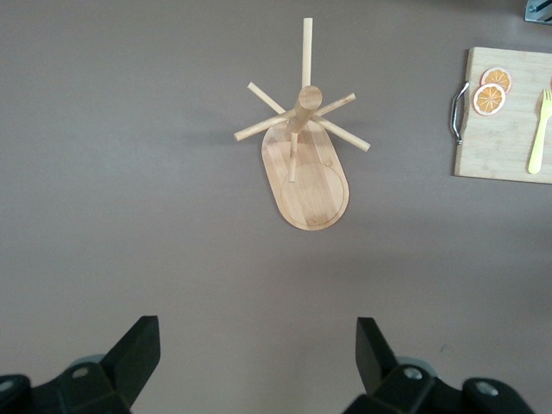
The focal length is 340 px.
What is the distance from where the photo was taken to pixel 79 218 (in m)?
0.621

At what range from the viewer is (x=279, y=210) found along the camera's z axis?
0.636 metres

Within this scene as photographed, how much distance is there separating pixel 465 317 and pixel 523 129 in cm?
38.3

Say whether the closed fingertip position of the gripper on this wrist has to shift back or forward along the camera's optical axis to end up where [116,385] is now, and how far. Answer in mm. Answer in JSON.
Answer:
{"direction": "back", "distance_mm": 48}

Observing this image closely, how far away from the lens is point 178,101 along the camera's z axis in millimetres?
611

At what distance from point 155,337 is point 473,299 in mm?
699

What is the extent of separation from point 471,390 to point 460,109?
2.144 ft

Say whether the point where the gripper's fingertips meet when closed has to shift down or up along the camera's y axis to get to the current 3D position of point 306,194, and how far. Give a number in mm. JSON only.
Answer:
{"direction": "up", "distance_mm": 93}

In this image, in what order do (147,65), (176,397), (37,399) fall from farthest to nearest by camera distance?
(176,397)
(147,65)
(37,399)

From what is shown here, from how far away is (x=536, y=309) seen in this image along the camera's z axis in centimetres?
67.8

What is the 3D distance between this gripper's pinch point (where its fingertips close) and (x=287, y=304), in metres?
0.505

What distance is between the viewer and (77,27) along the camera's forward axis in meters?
0.592

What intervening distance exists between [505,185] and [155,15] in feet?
2.416

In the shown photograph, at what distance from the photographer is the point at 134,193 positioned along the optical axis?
62.1 centimetres

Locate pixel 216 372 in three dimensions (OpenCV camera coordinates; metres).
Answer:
(-0.124, 0.321, 0.660)

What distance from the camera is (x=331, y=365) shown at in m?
0.669

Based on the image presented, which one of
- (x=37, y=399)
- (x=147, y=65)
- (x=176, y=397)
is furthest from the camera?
(x=176, y=397)

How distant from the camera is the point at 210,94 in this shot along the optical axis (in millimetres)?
612

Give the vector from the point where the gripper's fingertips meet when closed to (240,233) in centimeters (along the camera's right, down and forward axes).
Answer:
(-6.3, -1.9, 47.3)

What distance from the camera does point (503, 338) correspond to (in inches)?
26.76

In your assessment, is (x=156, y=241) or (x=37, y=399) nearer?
(x=37, y=399)

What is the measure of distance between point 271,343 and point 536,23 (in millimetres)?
792

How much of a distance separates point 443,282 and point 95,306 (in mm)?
684

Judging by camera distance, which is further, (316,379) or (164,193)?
(316,379)

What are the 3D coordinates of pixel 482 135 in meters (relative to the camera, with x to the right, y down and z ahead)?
(0.385, -0.141, 0.626)

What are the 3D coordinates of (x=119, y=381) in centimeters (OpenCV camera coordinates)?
(-5.6, 6.0, 11.7)

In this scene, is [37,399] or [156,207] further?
[156,207]
